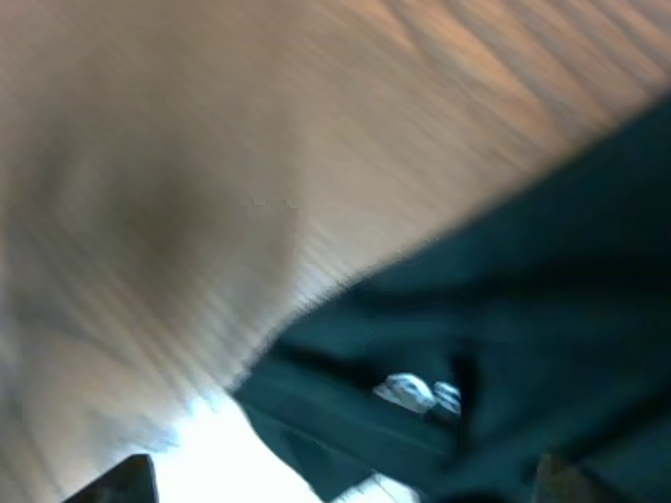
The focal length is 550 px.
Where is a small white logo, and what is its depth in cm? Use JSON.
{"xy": [402, 390], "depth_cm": 21.5}
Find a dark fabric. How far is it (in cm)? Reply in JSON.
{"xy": [646, 315], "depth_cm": 19.8}
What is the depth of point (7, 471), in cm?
26.2
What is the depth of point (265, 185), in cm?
23.6
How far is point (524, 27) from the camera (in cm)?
21.3
